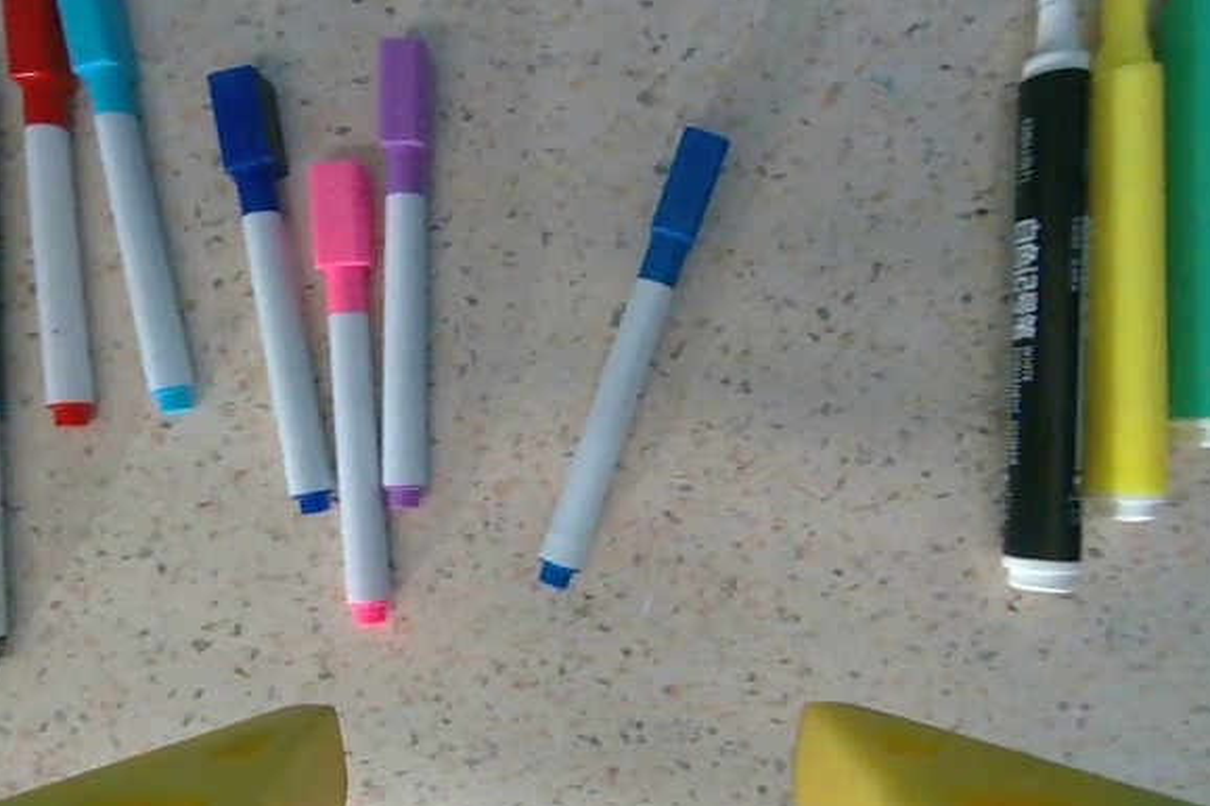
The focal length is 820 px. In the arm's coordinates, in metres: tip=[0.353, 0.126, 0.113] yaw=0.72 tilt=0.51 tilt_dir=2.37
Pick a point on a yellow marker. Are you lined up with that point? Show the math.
Yellow marker: at (1127, 248)
Going straight down, the gripper lands at: (586, 610)
Offset right in the image ≈ 0.117 m
Offset up in the image ≈ 0.079 m
Image right, in the arm's axes = (cos(yaw), sin(yaw)) = (cos(0.72), sin(0.72)) = (0.752, 0.659)
Image up, in the arm's axes = (-sin(yaw), cos(yaw)) = (-0.659, 0.752)
Move = offset right × image right + offset up × image up = 0.117 × (0.752, 0.659) + 0.079 × (-0.659, 0.752) = (0.036, 0.137) m
Target = tip + move = (0.353, 0.126) + (0.036, 0.137) = (0.389, 0.263) m
Length of the move = √(0.036² + 0.137²) = 0.142 m
Lined up (within 0.02 m)? 0.142 ≥ 0.02, so no
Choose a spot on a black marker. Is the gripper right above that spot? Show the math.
Black marker: at (1047, 308)
Going straight down, the gripper lands at: (586, 610)
Offset right in the image ≈ 0.100 m
Offset up in the image ≈ 0.067 m
Image right, in the arm's axes = (cos(yaw), sin(yaw)) = (cos(0.72), sin(0.72)) = (0.752, 0.659)
Image up, in the arm's axes = (-sin(yaw), cos(yaw)) = (-0.659, 0.752)
Move = offset right × image right + offset up × image up = 0.100 × (0.752, 0.659) + 0.067 × (-0.659, 0.752) = (0.031, 0.116) m
Target = tip + move = (0.353, 0.126) + (0.031, 0.116) = (0.384, 0.242) m
Length of the move = √(0.031² + 0.116²) = 0.120 m
Lined up (within 0.02 m)? 0.120 ≥ 0.02, so no
